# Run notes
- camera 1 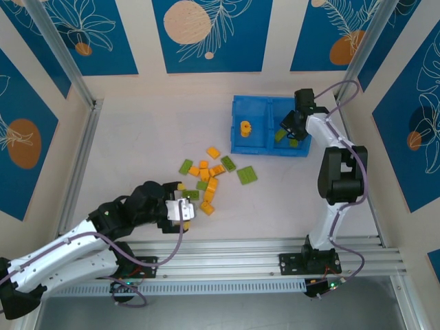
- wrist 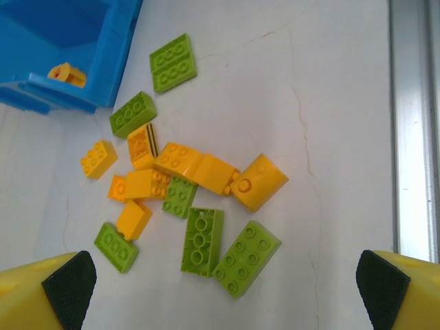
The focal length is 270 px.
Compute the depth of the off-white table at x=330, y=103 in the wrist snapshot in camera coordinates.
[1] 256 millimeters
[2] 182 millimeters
[1]
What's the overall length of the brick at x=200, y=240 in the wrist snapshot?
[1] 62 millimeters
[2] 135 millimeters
[1]
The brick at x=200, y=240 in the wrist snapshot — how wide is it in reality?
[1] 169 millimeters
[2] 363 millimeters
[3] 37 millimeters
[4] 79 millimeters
[3]
